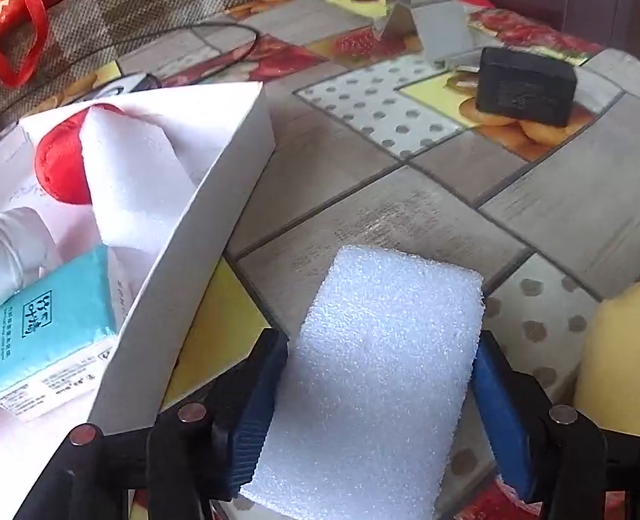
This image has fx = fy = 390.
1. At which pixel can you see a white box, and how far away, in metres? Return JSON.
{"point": [229, 185], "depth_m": 0.168}
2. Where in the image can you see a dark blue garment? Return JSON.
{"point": null}
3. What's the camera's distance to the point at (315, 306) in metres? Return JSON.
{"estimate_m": 0.117}
